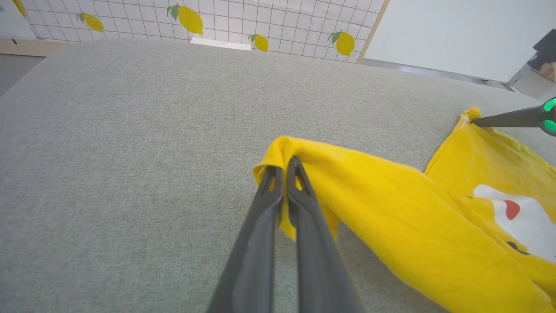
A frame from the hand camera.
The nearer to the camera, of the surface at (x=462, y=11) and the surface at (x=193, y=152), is the surface at (x=193, y=152).
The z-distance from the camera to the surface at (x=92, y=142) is 18.8 cm.
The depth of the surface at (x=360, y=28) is 75.4 cm.
